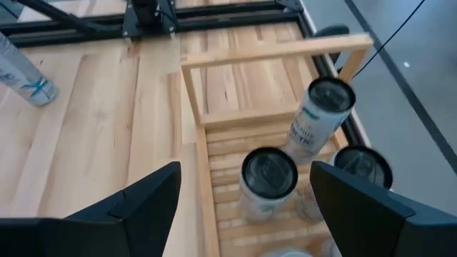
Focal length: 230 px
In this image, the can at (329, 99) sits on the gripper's right.
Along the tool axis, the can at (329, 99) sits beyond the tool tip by 17 cm.
